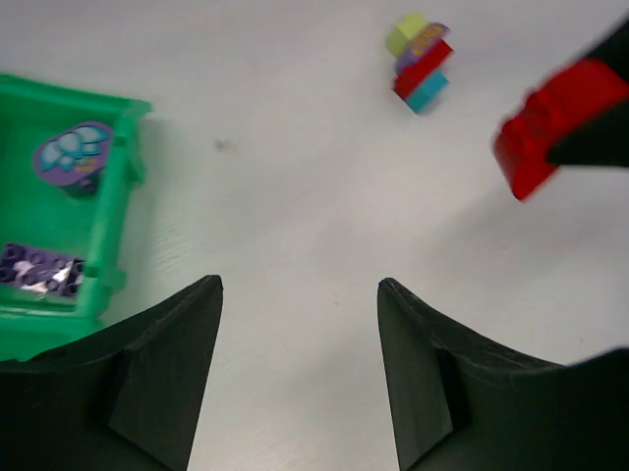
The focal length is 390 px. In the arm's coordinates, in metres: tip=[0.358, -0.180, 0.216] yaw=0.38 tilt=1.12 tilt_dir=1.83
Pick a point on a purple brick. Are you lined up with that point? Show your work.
Purple brick: at (31, 269)
Where the gripper would land, going straight down: (248, 308)
Error right in the picture ≈ -0.160 m
Error up in the picture ≈ 0.023 m
Picture right, in the arm's axes = (cos(yaw), sin(yaw)) = (cos(0.38), sin(0.38)) = (0.929, 0.371)
Picture up, in the arm's axes = (-sin(yaw), cos(yaw)) = (-0.371, 0.929)
Move = error right × picture right + error up × picture up = -0.160 × (0.929, 0.371) + 0.023 × (-0.371, 0.929) = (-0.157, -0.038) m
Goal = tip + move = (0.358, -0.180) + (-0.157, -0.038) = (0.201, -0.218) m
Length of the move = √((-0.157)² + (-0.038)²) = 0.162 m
Lined up (within 0.02 m)? 0.162 ≥ 0.02, so no
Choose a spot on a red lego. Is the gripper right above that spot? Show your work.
Red lego: at (584, 90)
Where the gripper would land, going straight down: (248, 308)
Error right in the picture ≈ 0.114 m
Error up in the picture ≈ 0.080 m
Picture right, in the arm's axes = (cos(yaw), sin(yaw)) = (cos(0.38), sin(0.38)) = (0.929, 0.371)
Picture up, in the arm's axes = (-sin(yaw), cos(yaw)) = (-0.371, 0.929)
Move = error right × picture right + error up × picture up = 0.114 × (0.929, 0.371) + 0.080 × (-0.371, 0.929) = (0.076, 0.117) m
Goal = tip + move = (0.358, -0.180) + (0.076, 0.117) = (0.434, -0.063) m
Length of the move = √(0.076² + 0.117²) = 0.140 m
Lined up (within 0.02 m)? 0.140 ≥ 0.02, so no
